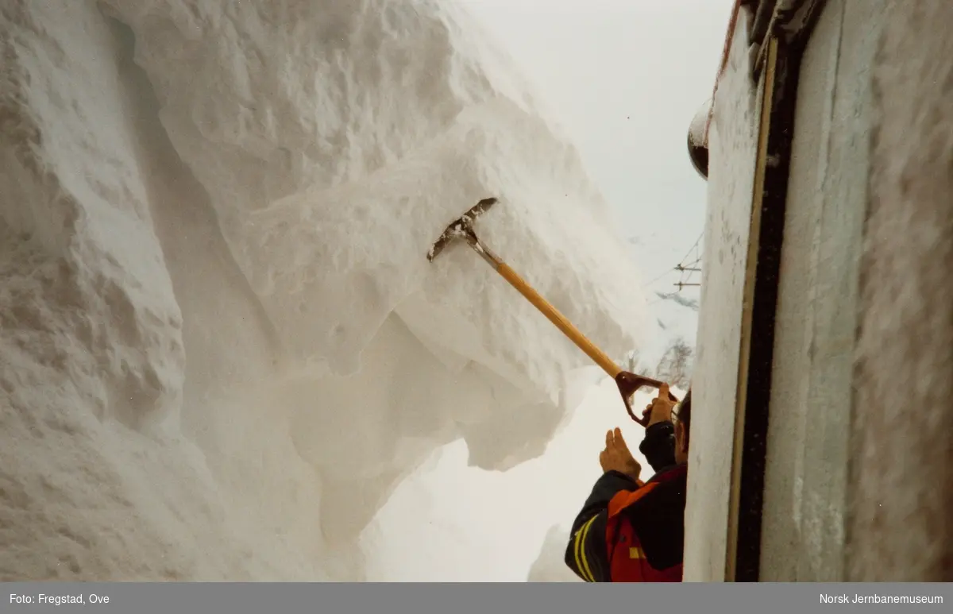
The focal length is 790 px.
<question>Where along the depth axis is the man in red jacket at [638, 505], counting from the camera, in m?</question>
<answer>That's 2.852 m.</answer>
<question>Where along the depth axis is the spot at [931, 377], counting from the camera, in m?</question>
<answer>That's 1.492 m.</answer>
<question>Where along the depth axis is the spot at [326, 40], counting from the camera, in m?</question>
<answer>That's 3.905 m.</answer>
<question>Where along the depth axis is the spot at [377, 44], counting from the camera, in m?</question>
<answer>That's 4.015 m.</answer>
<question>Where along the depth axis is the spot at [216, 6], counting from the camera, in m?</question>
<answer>That's 3.701 m.</answer>
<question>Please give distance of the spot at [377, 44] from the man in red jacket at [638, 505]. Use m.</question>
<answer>About 2.595 m.</answer>
